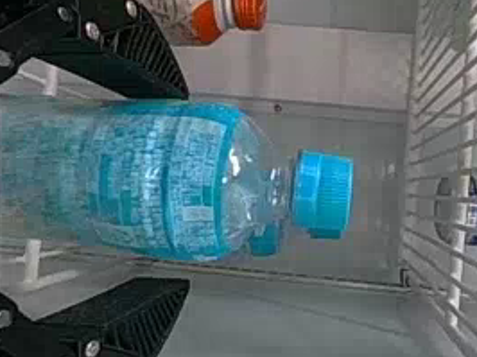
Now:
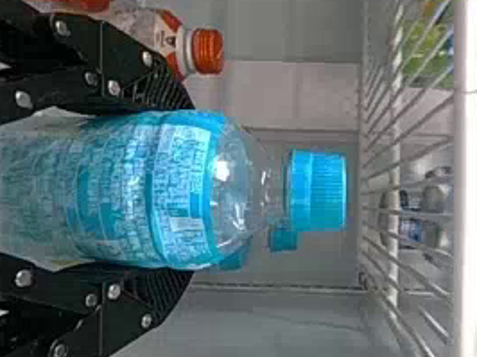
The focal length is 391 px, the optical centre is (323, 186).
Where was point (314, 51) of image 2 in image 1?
[363, 17]
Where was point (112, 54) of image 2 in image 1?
moved
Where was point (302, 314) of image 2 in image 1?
[339, 311]
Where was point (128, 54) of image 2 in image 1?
moved
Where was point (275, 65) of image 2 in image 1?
[319, 31]
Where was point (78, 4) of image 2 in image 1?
out of view
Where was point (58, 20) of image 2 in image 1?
out of view
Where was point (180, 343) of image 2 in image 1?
[202, 337]
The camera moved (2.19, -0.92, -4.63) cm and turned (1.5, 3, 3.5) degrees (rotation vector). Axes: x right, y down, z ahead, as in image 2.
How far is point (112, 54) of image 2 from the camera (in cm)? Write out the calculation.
Match in image 1: it moved, so can't triangulate
Estimated depth ≈ 12.9 cm
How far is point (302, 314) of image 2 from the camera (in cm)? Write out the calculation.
Match in image 1: (339, 311)
Lens distortion: small
With the camera's turn undone = (339, 311) rotated by (-1.5, -3, -3.5) degrees = (327, 322)
Disparity in x = 327 - 302 = 25 px
Pixels from centre = 327 - 323 = 4 px
Depth = (focal length · move right - pixels from centre · move ahead) / disparity = (391 · 2.19 - 4 · (-4.63)) / 25 = (856.29 - (-18.52)) / 25 = 874.81 / 25 = 35.0 cm
